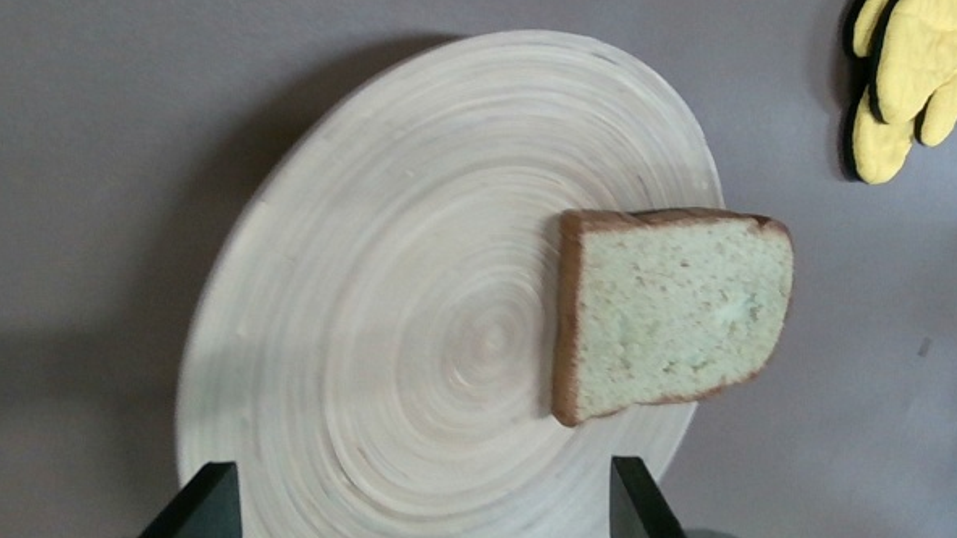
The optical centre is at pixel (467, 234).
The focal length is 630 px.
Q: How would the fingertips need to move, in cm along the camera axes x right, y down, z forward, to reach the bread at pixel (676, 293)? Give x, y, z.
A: (12.4, -3.1, 17.5)
